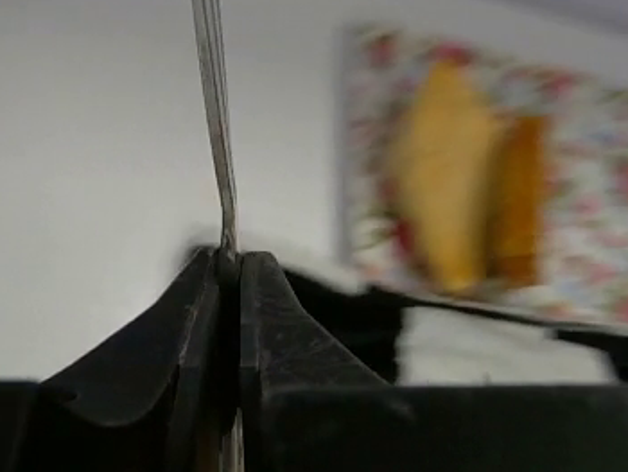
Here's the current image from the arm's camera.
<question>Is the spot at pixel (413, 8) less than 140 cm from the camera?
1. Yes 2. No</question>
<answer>1.</answer>
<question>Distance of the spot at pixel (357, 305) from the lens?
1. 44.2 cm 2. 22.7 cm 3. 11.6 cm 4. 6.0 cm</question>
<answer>1.</answer>
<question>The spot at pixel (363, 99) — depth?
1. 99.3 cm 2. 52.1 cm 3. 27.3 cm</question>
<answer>2.</answer>
